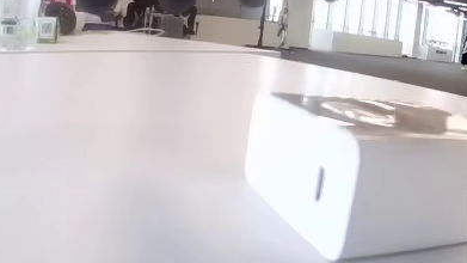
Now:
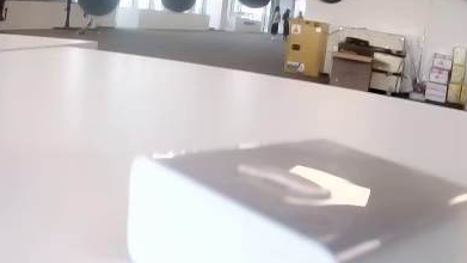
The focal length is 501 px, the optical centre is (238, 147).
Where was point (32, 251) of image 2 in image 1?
[171, 168]
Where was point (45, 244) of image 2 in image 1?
[183, 166]
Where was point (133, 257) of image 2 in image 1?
[246, 177]
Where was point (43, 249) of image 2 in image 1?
[180, 168]
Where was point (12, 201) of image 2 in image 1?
[166, 142]
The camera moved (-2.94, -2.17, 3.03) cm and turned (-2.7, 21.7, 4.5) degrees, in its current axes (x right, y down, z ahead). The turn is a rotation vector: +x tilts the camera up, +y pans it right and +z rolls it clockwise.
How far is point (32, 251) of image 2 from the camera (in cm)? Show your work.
Match in image 1: (171, 168)
Lens distortion: too large to triangulate
Estimated depth ~ 11.2 cm
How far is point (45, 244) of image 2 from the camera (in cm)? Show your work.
Match in image 1: (183, 166)
Lens distortion: too large to triangulate
Estimated depth ~ 11.7 cm
